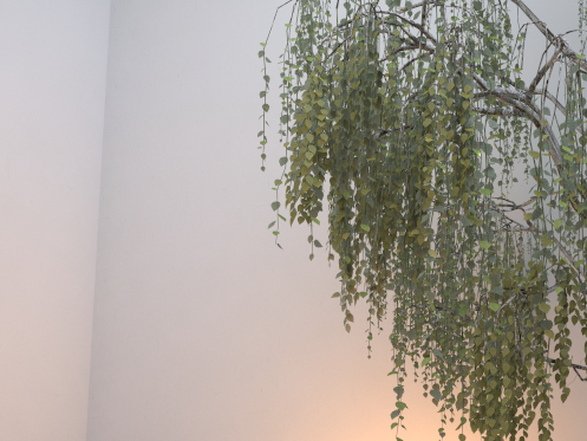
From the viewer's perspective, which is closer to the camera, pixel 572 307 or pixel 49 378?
pixel 572 307

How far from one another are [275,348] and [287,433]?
361mm

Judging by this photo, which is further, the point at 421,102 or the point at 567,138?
the point at 421,102

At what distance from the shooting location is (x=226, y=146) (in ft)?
15.2

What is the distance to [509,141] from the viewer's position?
4.04 m

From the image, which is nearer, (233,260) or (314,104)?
(314,104)

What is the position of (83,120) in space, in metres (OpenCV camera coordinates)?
(-0.88, -0.41, 4.84)

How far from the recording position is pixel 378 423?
4009 millimetres

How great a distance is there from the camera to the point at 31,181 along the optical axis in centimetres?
452

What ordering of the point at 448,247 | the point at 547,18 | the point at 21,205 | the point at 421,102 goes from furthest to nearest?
1. the point at 21,205
2. the point at 547,18
3. the point at 448,247
4. the point at 421,102

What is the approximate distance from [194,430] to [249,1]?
1876 mm

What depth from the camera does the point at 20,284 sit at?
439 centimetres

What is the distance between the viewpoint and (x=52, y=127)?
467cm

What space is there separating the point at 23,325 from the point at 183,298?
608mm

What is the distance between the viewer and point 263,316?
4363mm

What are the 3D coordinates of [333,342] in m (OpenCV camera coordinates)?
(0.15, 0.49, 4.19)

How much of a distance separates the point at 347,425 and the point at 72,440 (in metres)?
1.20

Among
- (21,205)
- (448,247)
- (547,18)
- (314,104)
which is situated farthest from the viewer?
(21,205)

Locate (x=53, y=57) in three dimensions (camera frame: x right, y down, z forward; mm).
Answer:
(-959, -649, 4723)

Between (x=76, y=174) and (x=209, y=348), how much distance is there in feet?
3.14

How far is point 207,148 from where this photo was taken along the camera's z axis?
4683 millimetres

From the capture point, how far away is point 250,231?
4.49 m

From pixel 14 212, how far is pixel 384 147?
1.97 meters
